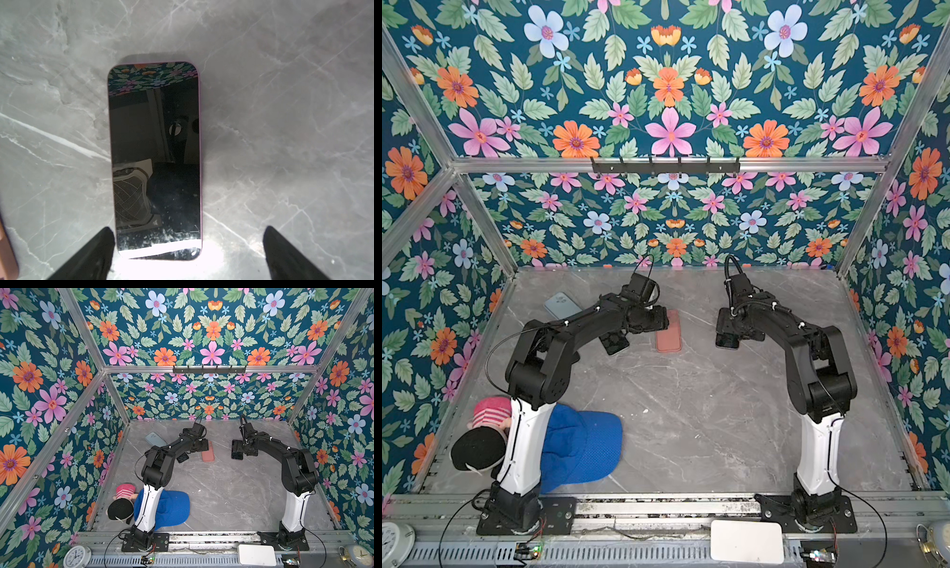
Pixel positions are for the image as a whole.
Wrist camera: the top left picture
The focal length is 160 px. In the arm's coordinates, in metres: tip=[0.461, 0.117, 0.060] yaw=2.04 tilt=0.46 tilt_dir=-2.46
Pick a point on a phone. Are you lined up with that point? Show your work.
Phone: at (156, 156)
Going straight down, the gripper lands at: (189, 208)
Offset right in the picture ≈ -0.026 m
Offset up in the picture ≈ 0.039 m
Picture right, in the arm's axes = (cos(yaw), sin(yaw)) = (cos(2.04), sin(2.04)) = (-0.452, 0.892)
Picture up, in the arm's axes = (-sin(yaw), cos(yaw)) = (-0.892, -0.452)
Move = offset right · picture right + offset up · picture up = -0.026 · (-0.452, 0.892) + 0.039 · (-0.892, -0.452) = (-0.023, -0.041) m
Target = tip + move = (0.461, 0.117) + (-0.023, -0.041) = (0.438, 0.076) m
Length of the move = √((-0.023)² + (-0.041)²) = 0.047 m
Lined up (within 0.02 m)? 0.047 ≥ 0.02, so no
